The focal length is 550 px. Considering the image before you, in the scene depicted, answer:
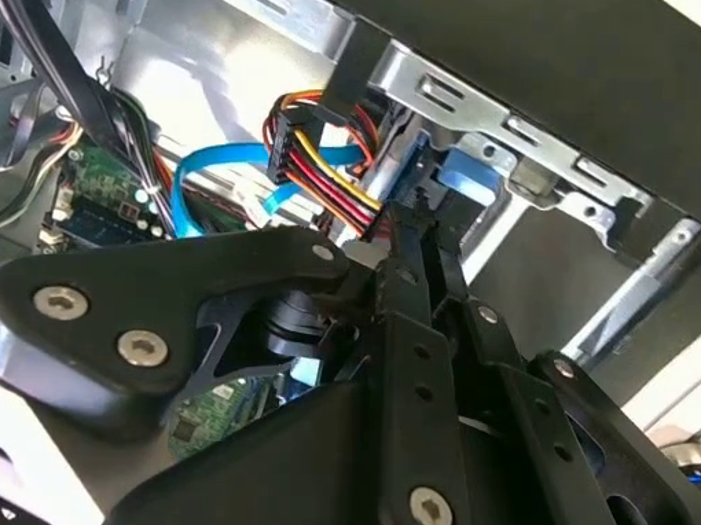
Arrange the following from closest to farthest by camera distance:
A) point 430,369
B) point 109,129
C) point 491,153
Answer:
point 430,369
point 491,153
point 109,129

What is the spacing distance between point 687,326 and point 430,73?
0.105m

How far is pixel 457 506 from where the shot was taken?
67 millimetres

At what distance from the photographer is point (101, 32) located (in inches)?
9.53

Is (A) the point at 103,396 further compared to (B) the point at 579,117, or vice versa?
(B) the point at 579,117

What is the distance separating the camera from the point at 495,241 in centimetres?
16.9

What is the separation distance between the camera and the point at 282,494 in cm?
6.7

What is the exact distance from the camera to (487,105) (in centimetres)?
13.5

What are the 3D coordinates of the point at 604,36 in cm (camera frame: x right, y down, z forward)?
(5.8, -5.1, 12.1)

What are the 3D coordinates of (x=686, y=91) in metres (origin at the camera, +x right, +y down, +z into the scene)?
(0.080, -0.041, 0.125)

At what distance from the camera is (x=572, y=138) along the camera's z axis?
0.133m

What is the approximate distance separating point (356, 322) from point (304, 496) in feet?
0.165

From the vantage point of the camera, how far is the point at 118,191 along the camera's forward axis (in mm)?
328

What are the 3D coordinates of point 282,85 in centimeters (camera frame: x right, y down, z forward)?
(-3.7, -9.8, 30.6)

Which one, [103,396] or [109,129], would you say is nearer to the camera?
[103,396]

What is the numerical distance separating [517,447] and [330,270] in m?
0.050

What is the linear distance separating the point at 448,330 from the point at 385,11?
75mm

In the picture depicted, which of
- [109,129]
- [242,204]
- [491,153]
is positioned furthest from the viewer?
[242,204]

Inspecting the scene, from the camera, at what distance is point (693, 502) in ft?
0.297

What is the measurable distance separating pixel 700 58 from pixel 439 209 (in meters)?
0.077

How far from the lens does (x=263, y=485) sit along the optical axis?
0.220 ft

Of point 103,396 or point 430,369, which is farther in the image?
point 430,369

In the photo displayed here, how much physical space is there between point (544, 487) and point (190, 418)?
1.243ft
